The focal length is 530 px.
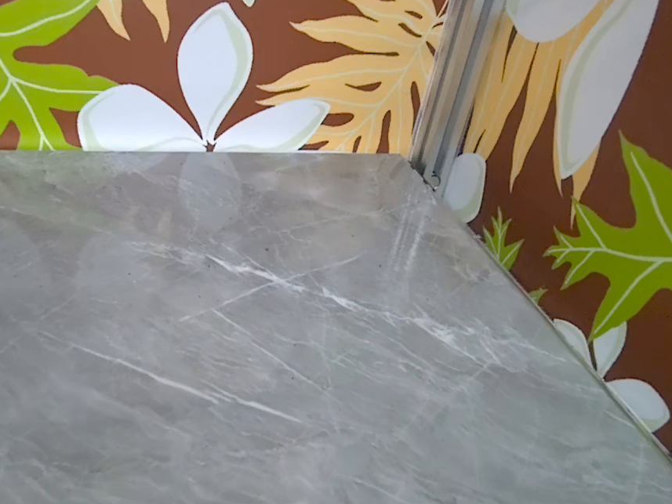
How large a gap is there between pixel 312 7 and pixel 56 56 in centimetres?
21.7

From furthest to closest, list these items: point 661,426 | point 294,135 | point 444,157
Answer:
1. point 444,157
2. point 294,135
3. point 661,426

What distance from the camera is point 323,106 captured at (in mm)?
523

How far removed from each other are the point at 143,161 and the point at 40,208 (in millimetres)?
101

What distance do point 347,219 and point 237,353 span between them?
166mm

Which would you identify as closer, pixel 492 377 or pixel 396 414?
pixel 396 414

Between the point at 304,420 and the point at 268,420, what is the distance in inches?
0.69

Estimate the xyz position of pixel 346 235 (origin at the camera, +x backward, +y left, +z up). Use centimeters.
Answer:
(-39.4, -0.5, 1.0)

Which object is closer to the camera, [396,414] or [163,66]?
[396,414]

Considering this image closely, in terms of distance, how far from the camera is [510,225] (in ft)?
1.606

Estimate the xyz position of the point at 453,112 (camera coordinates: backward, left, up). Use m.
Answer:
(-0.543, -0.107, 0.120)

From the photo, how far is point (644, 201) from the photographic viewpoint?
0.368 metres

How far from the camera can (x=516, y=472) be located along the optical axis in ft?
0.820

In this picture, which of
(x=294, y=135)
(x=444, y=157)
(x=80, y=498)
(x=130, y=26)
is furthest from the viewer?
(x=444, y=157)

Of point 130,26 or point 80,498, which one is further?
point 130,26

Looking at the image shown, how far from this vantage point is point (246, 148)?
51.8cm

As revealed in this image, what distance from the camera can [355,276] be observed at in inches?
13.95

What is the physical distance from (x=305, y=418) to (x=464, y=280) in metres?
0.168

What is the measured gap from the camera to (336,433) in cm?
24.7

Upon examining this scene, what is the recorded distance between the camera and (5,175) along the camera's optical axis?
1.226ft

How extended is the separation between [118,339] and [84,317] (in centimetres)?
2.5

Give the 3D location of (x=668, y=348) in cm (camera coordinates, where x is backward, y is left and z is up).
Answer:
(-35.1, -19.9, -5.7)

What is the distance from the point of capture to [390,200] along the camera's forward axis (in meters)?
0.449
